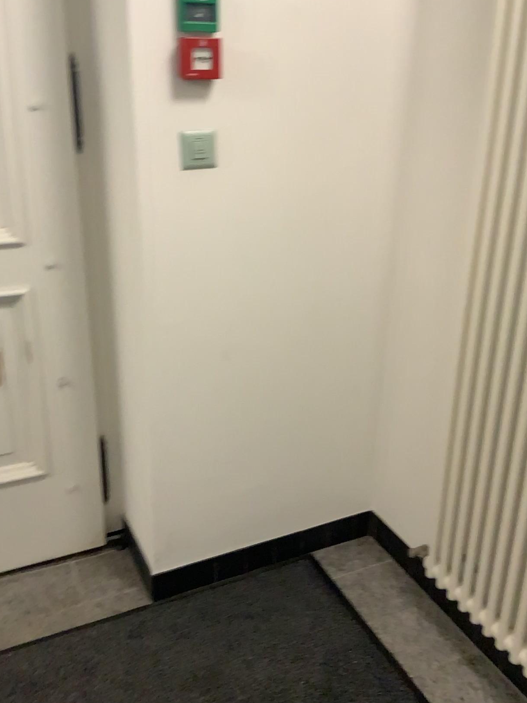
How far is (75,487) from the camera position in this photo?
216 centimetres

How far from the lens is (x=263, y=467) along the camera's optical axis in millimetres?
2095

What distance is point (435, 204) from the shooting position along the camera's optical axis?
1.81 meters

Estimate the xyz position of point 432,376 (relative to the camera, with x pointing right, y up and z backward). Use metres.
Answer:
(0.47, -0.07, -1.94)

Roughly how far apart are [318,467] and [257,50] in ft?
4.05

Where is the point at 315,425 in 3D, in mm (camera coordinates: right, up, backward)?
(158, -224, -2126)

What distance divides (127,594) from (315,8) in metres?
1.70

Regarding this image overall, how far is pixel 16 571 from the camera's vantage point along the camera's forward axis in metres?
2.17

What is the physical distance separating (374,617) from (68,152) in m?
1.53

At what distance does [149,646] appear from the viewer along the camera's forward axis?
1906mm

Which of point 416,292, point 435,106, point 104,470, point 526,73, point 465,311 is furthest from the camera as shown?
point 104,470

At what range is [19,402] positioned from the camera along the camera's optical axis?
2.00 meters

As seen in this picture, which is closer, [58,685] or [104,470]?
[58,685]

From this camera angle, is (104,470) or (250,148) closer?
(250,148)

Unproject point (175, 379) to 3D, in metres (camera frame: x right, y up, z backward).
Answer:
(-0.23, -0.07, -1.85)

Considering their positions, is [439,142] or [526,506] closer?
[526,506]

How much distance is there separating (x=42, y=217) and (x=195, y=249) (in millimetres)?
430

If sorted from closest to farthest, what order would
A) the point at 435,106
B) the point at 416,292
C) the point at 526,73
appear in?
the point at 526,73 → the point at 435,106 → the point at 416,292

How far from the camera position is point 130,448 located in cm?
205

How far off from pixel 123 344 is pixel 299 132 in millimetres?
759

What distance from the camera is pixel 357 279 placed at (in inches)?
78.6

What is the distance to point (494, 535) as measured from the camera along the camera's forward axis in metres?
1.66

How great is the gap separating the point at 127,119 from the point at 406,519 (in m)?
1.40
